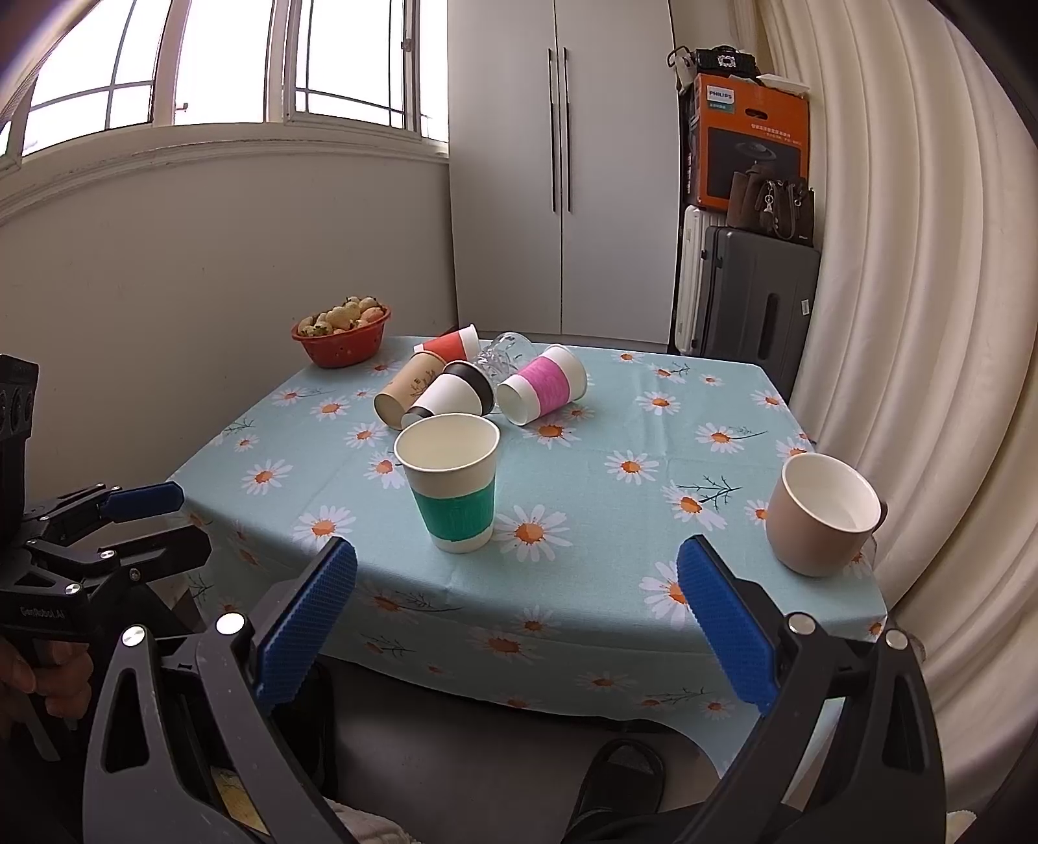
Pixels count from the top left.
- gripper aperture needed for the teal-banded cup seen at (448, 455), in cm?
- About 6.0 cm.
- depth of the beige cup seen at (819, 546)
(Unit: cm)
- About 21.8 cm.
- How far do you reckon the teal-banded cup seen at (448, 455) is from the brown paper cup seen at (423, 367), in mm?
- About 200 mm.
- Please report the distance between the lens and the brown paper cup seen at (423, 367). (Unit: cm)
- About 46.6 cm.
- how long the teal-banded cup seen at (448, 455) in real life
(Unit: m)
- About 0.104 m.
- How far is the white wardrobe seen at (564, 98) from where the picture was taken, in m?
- About 1.205 m.
